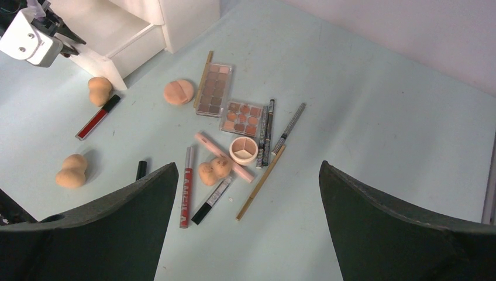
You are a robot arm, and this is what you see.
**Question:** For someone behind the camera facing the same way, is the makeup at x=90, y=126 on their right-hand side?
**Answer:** no

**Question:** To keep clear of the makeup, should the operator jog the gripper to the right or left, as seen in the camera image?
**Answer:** right

